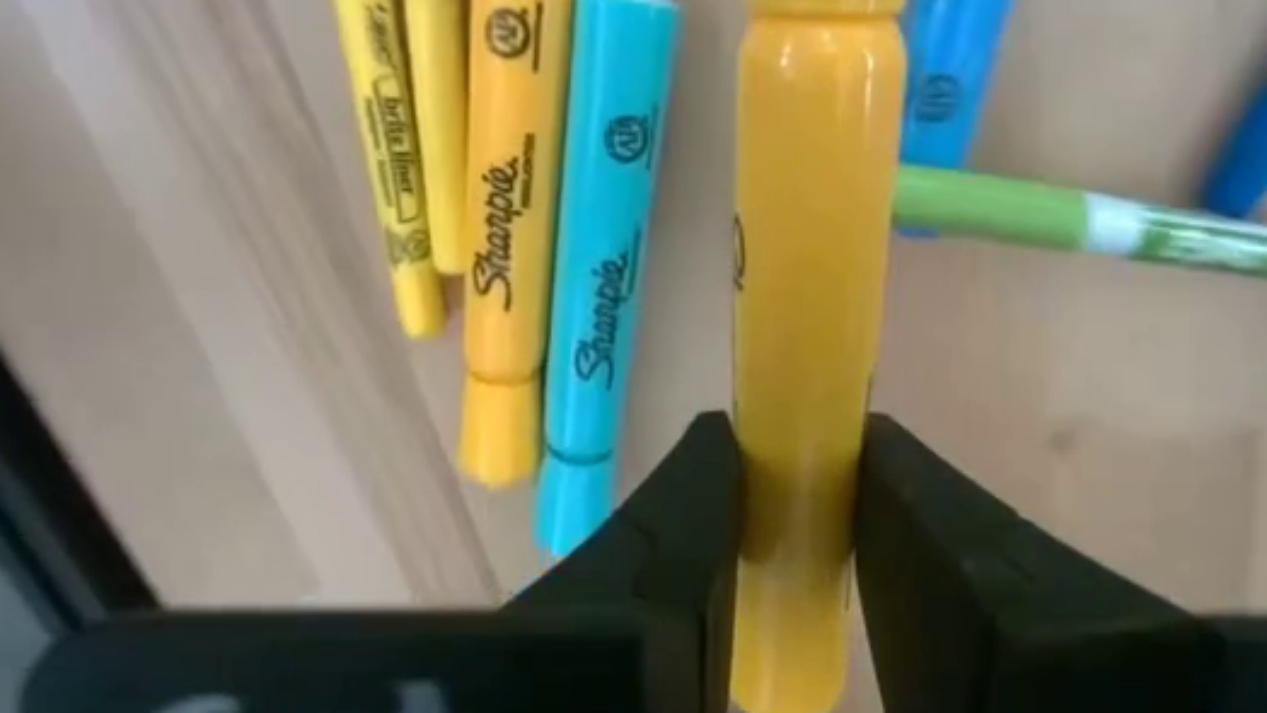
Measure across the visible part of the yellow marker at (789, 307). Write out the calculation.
Real size ~ 1.7 cm
Edge pixels: (735, 304), (882, 313)
Size in the image = sqrt((882 - 735)**2 + (313 - 304)**2) = 147 px
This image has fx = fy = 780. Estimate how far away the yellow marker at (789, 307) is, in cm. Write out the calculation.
Depth = focal length * real size / size in the image = 780 * 1.7 / 147 = 9.0 cm
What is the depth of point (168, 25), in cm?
15.1
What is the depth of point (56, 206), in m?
0.17
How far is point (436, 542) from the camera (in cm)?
19.7
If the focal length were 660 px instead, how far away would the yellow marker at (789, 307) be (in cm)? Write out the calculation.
Depth = focal length * real size / size in the image = 660 * 1.7 / 147 = 7.6 cm
